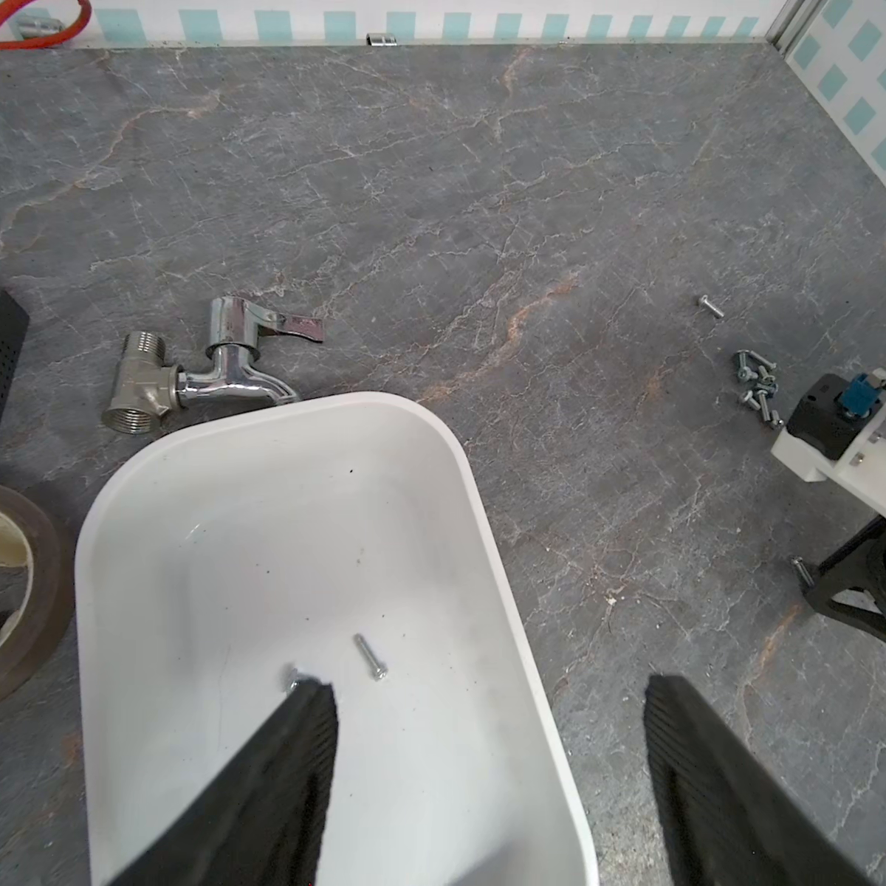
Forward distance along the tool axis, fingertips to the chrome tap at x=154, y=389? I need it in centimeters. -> approximately 18.4 centimeters
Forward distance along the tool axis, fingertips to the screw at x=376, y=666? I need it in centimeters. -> approximately 11.2 centimeters
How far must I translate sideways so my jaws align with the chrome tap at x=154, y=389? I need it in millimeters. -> left 176 millimeters
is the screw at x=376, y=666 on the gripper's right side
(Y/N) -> N
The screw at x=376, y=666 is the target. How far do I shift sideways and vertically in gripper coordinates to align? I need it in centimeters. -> left 5.5 centimeters, down 12.6 centimeters
